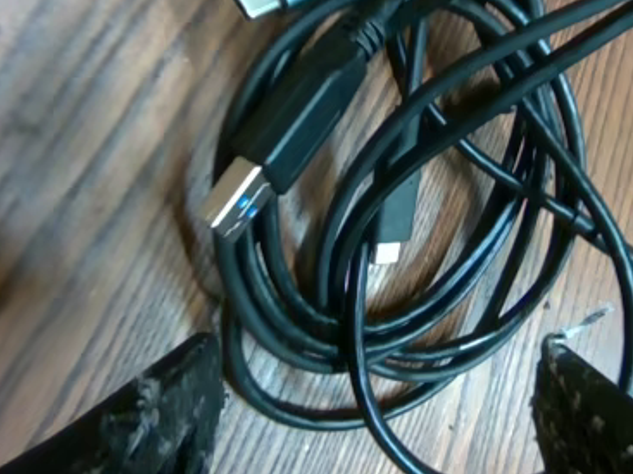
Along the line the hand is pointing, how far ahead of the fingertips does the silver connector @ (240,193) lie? Roughly 2.6cm ahead of the tips.
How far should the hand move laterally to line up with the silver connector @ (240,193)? Probably 2.8cm left.
